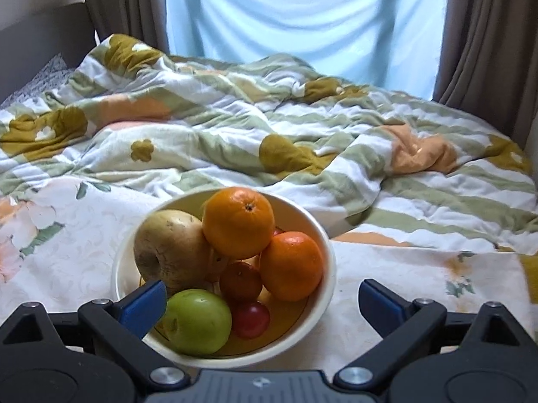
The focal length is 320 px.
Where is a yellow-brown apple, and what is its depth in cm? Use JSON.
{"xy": [169, 250], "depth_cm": 23.5}
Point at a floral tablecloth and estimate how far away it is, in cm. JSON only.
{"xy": [54, 252], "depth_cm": 30.9}
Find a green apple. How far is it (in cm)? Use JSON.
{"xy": [197, 321], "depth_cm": 20.7}
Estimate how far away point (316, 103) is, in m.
0.971
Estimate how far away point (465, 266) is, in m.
0.286
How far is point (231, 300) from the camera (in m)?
0.244
